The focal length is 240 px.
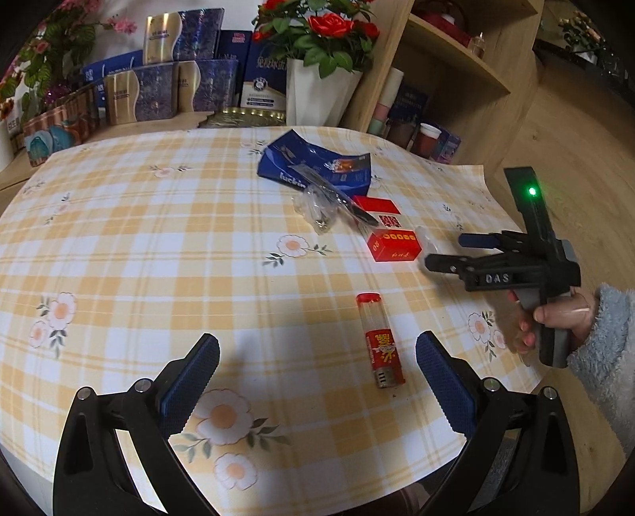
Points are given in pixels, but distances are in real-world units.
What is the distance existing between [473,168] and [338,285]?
2.306 ft

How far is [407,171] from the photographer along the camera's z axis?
463 millimetres

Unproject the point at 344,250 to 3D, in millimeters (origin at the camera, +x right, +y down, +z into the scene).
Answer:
(30, -14, 251)

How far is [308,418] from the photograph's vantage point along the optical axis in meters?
0.139

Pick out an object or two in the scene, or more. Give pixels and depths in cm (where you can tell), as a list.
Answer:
- wooden shelf (458, 64)
- red cap (378, 341): 17.9 cm
- black plastic spork (337, 199): 25.7 cm
- blue coffee bag (313, 164)
- rose pot (318, 79)
- fluffy sleeve (595, 337)

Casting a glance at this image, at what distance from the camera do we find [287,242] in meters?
0.240

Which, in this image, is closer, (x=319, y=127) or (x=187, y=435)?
(x=187, y=435)

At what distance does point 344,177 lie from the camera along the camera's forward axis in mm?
309

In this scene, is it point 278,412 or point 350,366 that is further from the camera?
point 350,366

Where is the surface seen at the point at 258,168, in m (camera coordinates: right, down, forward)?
(-0.076, -0.126, 0.297)

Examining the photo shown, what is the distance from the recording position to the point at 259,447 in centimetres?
11.8

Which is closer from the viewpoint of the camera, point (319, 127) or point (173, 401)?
point (173, 401)

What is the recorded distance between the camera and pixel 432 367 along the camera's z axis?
90 mm

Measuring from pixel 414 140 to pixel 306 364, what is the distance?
68.6 cm

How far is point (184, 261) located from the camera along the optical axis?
19.4cm

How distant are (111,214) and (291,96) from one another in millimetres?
449

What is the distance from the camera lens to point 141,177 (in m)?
0.256

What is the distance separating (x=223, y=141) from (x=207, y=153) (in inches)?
2.21
